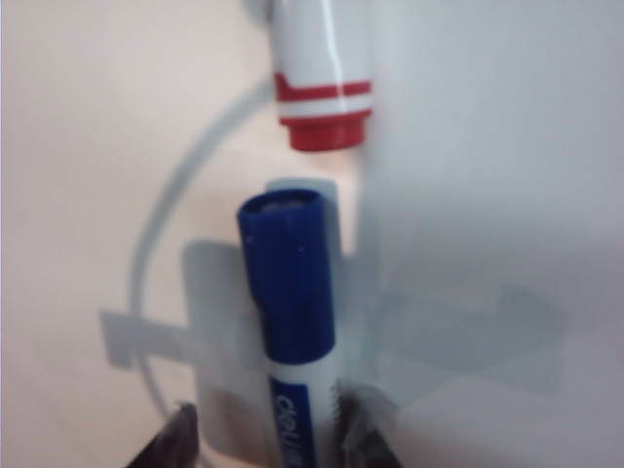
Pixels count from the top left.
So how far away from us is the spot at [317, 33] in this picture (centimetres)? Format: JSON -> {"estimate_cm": 6.2}
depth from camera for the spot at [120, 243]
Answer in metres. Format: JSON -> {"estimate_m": 0.102}
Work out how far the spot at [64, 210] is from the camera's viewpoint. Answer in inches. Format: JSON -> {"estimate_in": 4.1}
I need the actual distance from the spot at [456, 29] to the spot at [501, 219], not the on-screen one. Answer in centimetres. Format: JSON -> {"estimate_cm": 3.2}
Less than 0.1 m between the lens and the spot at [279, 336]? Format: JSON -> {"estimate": true}
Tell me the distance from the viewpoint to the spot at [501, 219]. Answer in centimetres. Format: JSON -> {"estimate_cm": 7.6}
